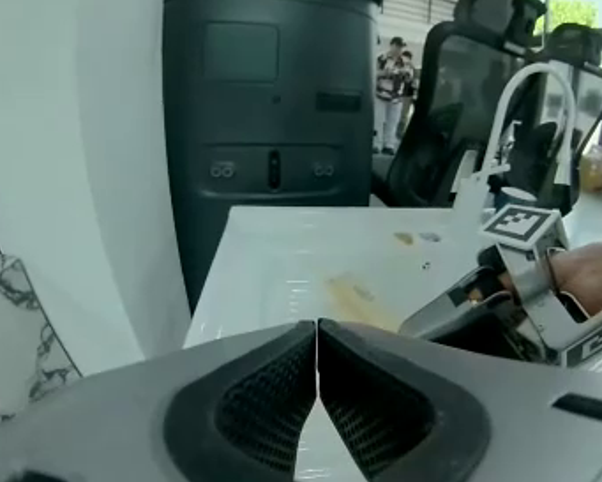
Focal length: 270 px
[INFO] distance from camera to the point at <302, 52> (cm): 45.8
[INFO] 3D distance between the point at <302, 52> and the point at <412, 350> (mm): 563
